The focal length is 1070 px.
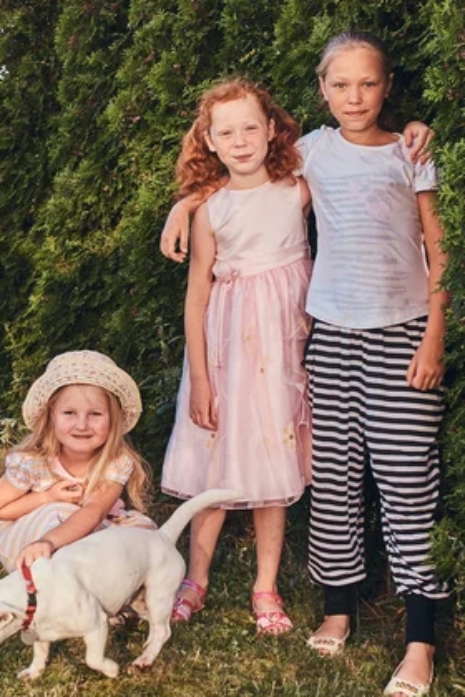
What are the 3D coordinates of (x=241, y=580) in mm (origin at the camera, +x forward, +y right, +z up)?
(4276, 36, -914)

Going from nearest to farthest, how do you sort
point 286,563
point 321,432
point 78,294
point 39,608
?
point 39,608 → point 321,432 → point 286,563 → point 78,294

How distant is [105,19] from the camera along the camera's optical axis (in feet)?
17.8

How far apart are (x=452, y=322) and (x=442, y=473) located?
24.1 inches

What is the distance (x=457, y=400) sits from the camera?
346cm

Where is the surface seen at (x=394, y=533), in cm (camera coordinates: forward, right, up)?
(356, 53, -61)

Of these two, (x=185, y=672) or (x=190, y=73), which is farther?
(x=190, y=73)

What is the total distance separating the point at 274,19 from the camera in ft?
15.3

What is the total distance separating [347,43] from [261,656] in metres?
2.05

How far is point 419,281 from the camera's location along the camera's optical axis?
3.53 meters

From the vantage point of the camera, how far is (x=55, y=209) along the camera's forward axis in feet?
18.7

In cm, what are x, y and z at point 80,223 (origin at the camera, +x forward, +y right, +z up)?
(559, -80, 66)

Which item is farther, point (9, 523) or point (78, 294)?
point (78, 294)

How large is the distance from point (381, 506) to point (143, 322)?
5.88 feet

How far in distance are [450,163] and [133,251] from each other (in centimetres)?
214

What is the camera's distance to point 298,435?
3.84 m

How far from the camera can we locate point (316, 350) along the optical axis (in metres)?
3.70

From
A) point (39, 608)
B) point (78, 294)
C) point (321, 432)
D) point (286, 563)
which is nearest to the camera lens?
point (39, 608)

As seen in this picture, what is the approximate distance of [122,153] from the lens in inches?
211

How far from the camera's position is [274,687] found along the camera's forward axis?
332cm

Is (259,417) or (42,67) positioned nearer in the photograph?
(259,417)

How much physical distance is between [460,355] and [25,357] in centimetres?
329

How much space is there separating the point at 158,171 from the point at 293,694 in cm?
265
